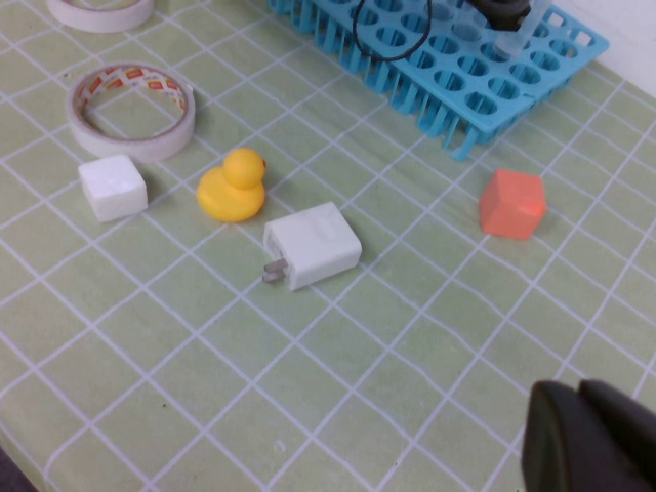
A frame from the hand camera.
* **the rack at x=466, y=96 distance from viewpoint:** 50.4cm
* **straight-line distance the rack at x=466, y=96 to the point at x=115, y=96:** 28.2cm
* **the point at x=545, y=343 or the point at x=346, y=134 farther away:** the point at x=346, y=134
